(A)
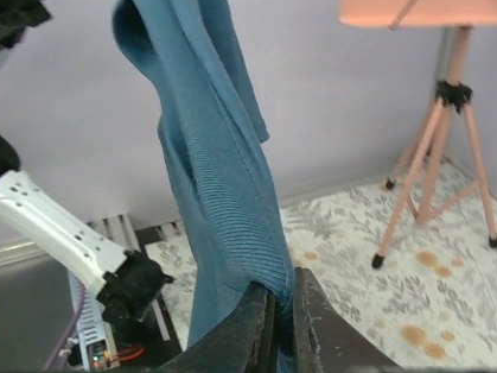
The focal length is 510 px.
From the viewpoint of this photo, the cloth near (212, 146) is 15 cm away.
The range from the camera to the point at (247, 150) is 15 cm.
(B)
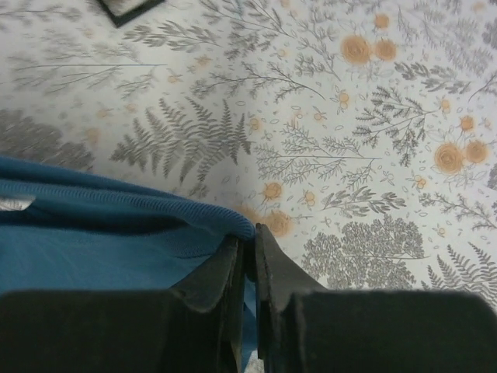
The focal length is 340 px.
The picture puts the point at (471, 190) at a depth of 42 cm.
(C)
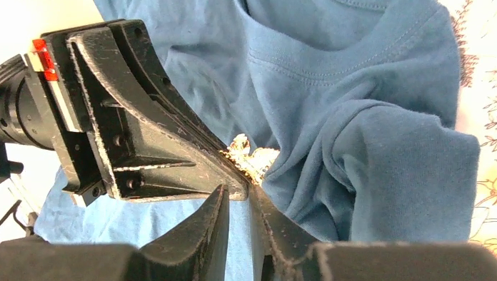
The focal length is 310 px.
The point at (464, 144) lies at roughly 11 cm from the camera.
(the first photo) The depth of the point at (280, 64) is 98 cm.
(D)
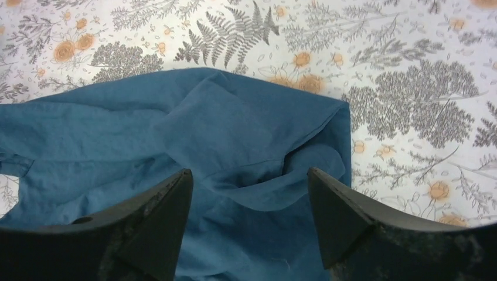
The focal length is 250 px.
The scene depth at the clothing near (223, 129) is 27 cm.
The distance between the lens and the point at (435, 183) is 27 cm.
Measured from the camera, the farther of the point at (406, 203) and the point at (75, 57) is the point at (75, 57).
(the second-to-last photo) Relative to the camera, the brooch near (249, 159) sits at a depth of 17 cm.
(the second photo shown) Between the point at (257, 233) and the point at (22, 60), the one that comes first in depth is the point at (257, 233).
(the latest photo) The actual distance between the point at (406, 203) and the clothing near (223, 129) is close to 22 cm.
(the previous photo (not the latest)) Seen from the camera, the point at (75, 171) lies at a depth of 17 cm.
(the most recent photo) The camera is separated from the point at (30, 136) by 35 cm.
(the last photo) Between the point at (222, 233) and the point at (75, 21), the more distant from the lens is the point at (75, 21).
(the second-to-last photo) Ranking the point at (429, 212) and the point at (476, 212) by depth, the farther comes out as the point at (476, 212).
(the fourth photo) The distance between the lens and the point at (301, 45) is 34 cm.
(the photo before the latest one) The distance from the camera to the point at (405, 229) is 12 cm.
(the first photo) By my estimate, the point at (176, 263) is 93 cm from the camera.
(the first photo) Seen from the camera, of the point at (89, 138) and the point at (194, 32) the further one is the point at (89, 138).
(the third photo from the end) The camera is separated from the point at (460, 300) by 3 cm.
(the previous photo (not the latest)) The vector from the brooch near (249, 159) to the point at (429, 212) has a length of 9 cm.
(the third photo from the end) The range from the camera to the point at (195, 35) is 40 cm.
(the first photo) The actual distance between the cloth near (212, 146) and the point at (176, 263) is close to 80 cm.
